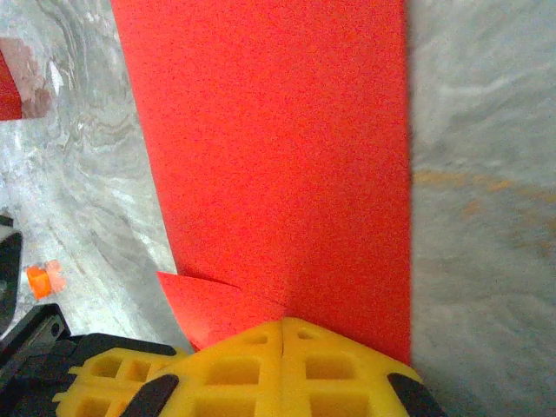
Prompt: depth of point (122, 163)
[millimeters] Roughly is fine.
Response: 154

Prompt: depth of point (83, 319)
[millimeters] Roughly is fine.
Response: 361

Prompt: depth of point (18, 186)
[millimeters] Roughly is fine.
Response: 467

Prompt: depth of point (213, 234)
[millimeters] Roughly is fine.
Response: 105

